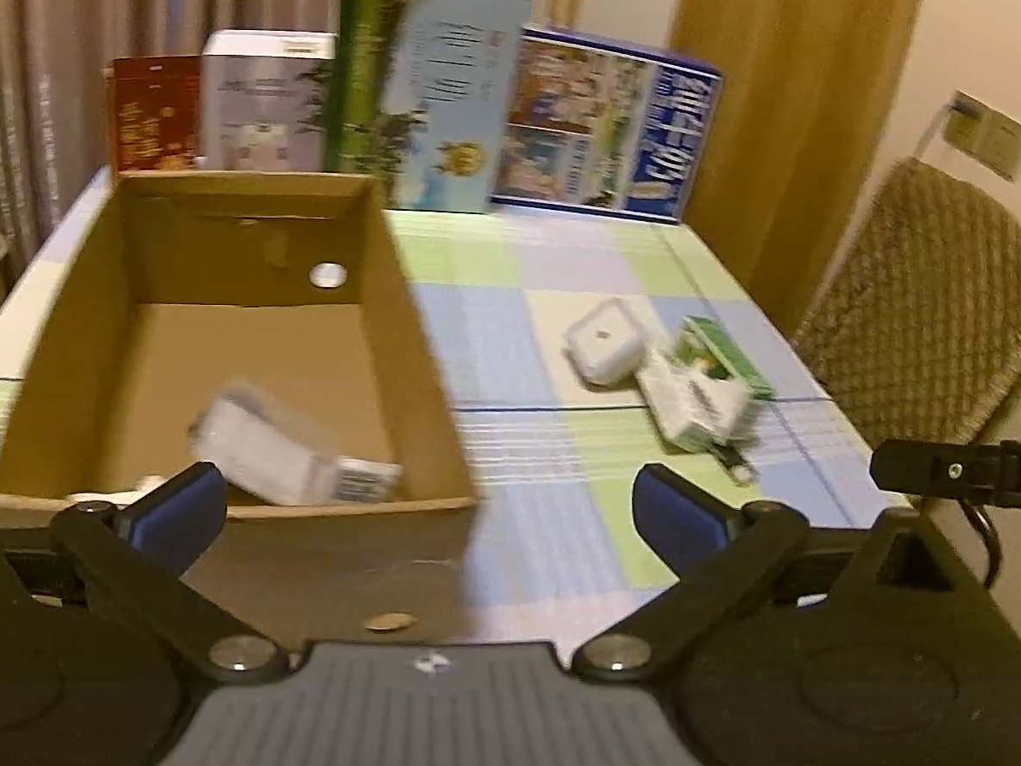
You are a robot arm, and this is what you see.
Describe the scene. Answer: A black and grey gripper faces a table with a checked pastel cover. An open brown box on the left holds a few white items, and a white case and small packages lie to its right. Books or printed boxes stand along the back, with a woven chair back at the right.
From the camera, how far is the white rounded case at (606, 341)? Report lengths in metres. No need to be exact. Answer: 0.52 m.
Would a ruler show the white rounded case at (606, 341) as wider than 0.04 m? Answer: Yes.
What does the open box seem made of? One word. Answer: Cardboard
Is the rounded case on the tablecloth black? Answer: No, the rounded case is white.
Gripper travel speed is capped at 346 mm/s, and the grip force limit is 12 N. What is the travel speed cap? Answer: 346 mm/s
